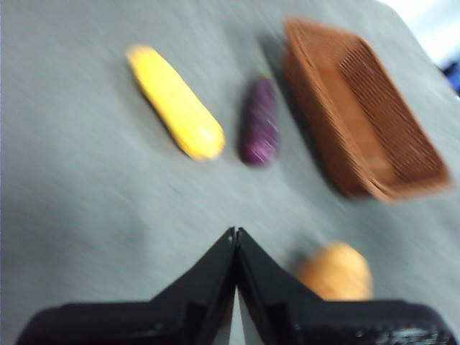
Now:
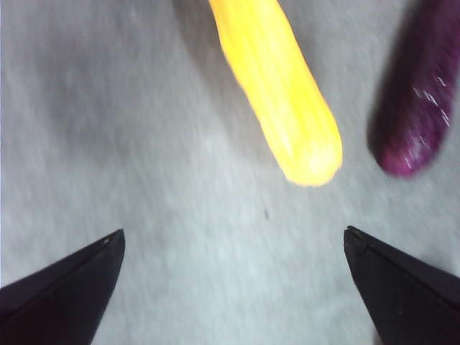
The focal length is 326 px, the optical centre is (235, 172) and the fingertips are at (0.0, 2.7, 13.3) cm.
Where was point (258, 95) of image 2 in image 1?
[165, 103]
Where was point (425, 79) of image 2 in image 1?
[260, 111]
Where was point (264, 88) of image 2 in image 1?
[169, 99]
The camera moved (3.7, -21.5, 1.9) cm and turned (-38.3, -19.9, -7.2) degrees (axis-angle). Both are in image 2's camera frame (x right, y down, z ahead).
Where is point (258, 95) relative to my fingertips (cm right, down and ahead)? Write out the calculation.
In image 1: (165, 103)
Lens distortion: small
With the camera's turn undone = (165, 103) rotated by (38.3, 19.9, 7.2) degrees = (312, -224)
Disparity in y = -224 - 95 = -319 px
Pixels from centre = -224 - 172 = -396 px
Depth = (focal length * move down - pixels from centre * move ahead) / disparity = (326 * (-21.5) - (-396) * 1.9) / (-319) = (-7009 - (-752.4)) / (-319) = -6256.6 / (-319) = 19.6 cm
Right of the camera = (x - centre x) * depth / focal length = (258 - 235) * 19.6 / 326 = 1.4 cm
Down from the camera = (y - centre y) * depth / focal length = (95 - 172) * 19.6 / 326 = -4.6 cm
Offset = (right, down, depth) - fingertips = (1.4, -4.6, 19.6) - (0.0, 2.7, 13.3) = (1.4, -7.3, 6.3) cm
Would the fingertips close on that exact spot? no
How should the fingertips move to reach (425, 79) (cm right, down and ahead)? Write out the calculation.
In image 1: (260, 111)
Lens distortion: small
With the camera's turn undone = (260, 111) rotated by (38.3, 19.9, 7.2) degrees = (470, -221)
Disparity in y = -221 - 79 = -300 px
Pixels from centre = -221 - 172 = -393 px
Depth = (focal length * move down - pixels from centre * move ahead) / disparity = (326 * (-21.5) - (-393) * 1.9) / (-300) = (-7009 - (-746.7)) / (-300) = -6262.3 / (-300) = 20.9 cm
Right of the camera = (x - centre x) * depth / focal length = (425 - 235) * 20.9 / 326 = 12.2 cm
Down from the camera = (y - centre y) * depth / focal length = (79 - 172) * 20.9 / 326 = -6.0 cm
Offset = (right, down, depth) - fingertips = (12.2, -6.0, 20.9) - (0.0, 2.7, 13.3) = (12.2, -8.7, 7.6) cm
Would the fingertips close on that exact spot? no
